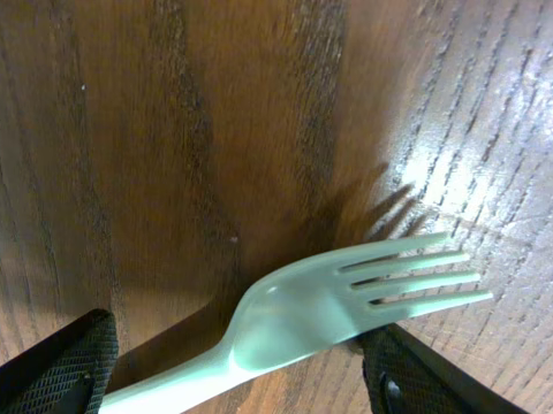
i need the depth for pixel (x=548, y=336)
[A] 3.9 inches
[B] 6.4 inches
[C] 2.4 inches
[A] 3.9 inches
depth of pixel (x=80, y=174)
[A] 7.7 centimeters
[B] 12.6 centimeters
[A] 7.7 centimeters
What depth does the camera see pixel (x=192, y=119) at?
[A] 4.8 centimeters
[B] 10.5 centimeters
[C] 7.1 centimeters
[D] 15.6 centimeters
[C] 7.1 centimeters
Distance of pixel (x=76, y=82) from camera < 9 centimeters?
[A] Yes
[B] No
[A] Yes
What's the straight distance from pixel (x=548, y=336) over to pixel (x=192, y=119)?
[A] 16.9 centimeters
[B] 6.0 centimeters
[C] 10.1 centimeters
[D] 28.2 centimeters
[C] 10.1 centimeters
